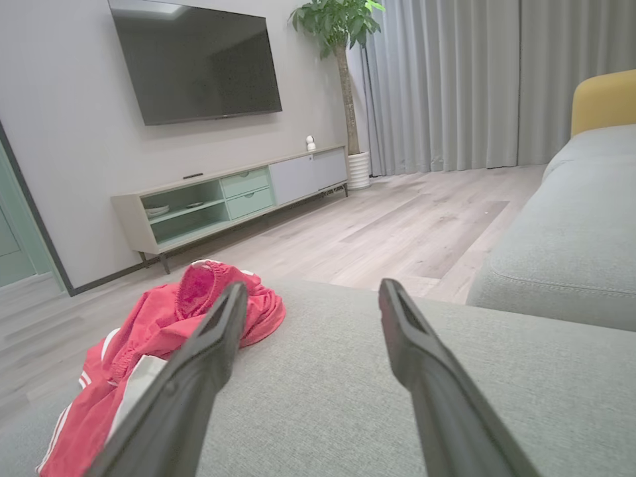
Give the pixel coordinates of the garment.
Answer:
[162,352]

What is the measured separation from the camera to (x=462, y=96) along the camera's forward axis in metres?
3.436

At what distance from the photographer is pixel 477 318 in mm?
379

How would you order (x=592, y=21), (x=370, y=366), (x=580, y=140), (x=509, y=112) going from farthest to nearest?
1. (x=509, y=112)
2. (x=592, y=21)
3. (x=580, y=140)
4. (x=370, y=366)

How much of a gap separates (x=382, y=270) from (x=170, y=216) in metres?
1.347

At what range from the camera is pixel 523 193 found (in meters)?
2.299

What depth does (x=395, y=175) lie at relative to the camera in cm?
411.4

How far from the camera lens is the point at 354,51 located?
377.5 cm

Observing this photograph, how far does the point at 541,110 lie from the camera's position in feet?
10.116

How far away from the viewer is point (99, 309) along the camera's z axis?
161.4cm

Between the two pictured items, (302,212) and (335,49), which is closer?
(302,212)

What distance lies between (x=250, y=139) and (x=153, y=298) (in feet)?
8.496

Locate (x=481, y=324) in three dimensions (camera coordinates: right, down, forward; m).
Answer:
(0.185, 0.097, 0.365)

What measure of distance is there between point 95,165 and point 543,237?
88.15 inches

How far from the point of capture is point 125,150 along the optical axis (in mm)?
2061

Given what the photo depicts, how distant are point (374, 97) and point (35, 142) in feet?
10.954

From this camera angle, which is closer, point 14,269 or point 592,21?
point 14,269

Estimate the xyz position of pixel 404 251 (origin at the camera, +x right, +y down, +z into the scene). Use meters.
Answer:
(0.429, 0.066, 1.639)
